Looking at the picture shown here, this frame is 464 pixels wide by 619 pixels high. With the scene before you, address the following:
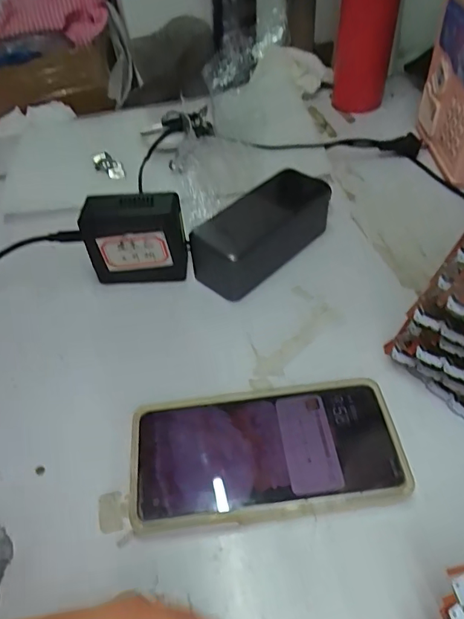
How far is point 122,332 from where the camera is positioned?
1.404ft

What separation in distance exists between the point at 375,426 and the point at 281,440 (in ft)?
0.207

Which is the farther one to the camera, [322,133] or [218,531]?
[322,133]

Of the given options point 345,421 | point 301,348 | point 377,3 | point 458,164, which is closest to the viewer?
point 345,421

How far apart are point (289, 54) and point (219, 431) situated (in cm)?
51.8

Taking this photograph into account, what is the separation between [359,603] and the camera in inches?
9.89

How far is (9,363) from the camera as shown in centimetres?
42.0

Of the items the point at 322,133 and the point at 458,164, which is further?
the point at 322,133

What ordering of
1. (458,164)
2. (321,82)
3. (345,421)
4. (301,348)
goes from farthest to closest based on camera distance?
(321,82) > (458,164) > (301,348) > (345,421)

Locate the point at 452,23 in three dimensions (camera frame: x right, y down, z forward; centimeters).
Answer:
(21.5, -27.7, 46.4)

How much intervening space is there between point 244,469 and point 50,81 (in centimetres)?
60.9

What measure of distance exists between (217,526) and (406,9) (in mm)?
705

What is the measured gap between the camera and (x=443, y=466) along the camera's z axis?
297 mm

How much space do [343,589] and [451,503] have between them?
0.084 meters

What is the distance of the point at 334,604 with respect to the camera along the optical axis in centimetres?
25.2

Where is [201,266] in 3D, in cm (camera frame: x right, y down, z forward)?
(-2.5, -3.6, 39.5)

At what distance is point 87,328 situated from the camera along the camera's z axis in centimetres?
42.8

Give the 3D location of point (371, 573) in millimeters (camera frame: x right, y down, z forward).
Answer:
(76, 144, 260)

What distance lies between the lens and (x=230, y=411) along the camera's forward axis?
1.045 feet

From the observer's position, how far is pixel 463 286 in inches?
10.91

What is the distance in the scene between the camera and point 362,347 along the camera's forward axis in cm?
36.4

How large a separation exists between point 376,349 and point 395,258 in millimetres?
116

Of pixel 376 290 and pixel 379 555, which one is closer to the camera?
pixel 379 555
